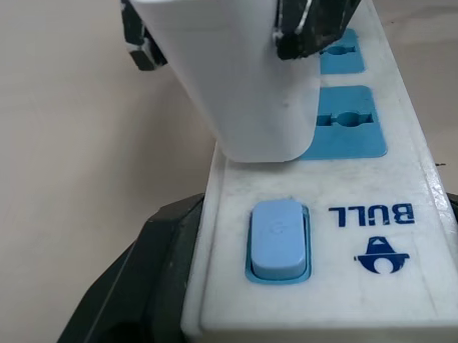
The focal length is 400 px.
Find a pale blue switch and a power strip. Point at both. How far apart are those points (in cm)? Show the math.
Pale blue switch: at (279, 248), depth ≈ 7.7 cm
Power strip: at (390, 302), depth ≈ 7.0 cm
Difference across the image ≈ 2.2 cm
Depth difference = 7.7 - 7.0 = 0.7 cm
Straight-line distance = √(difference across the image² + depth difference²) = √(2.2² + 0.7²) = 2.3 cm
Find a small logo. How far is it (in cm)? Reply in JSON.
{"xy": [379, 250], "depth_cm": 7.9}
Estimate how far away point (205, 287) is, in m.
0.08
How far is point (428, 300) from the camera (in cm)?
7.0
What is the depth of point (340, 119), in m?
0.11
